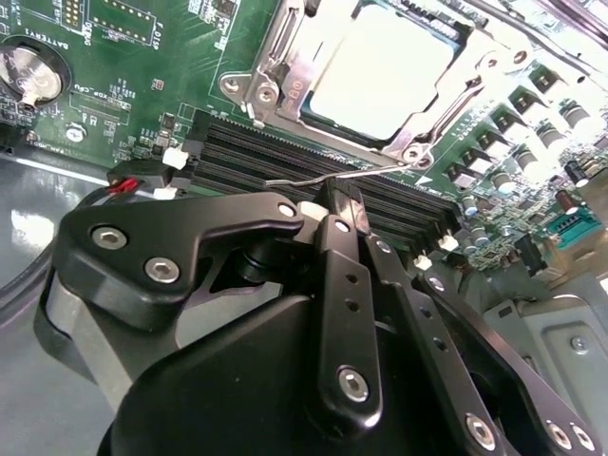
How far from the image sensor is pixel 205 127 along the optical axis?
145 mm

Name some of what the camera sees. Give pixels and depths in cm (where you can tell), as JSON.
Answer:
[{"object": "thin wire locking lever", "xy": [380, 170]}, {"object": "cpu cover", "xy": [304, 85], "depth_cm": 13.6}]

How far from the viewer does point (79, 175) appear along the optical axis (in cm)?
16.5

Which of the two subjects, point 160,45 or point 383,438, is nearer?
point 383,438

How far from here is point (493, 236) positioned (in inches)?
8.96

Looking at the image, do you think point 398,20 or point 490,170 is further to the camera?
point 490,170

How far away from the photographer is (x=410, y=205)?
197 mm

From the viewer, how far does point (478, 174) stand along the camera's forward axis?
182 millimetres

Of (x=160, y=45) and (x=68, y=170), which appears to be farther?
(x=68, y=170)

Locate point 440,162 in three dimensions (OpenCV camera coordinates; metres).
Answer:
(0.065, -0.030, 0.179)

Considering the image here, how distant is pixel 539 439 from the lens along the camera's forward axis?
0.251 feet

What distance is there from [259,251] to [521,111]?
4.88 inches

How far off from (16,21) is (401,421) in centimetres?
16.2

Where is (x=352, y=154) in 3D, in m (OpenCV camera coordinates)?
(0.022, -0.032, 0.169)

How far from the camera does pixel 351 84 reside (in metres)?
0.137

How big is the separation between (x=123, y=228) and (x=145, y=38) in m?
0.085

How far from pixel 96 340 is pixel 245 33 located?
108 mm

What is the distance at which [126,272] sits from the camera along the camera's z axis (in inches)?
2.69
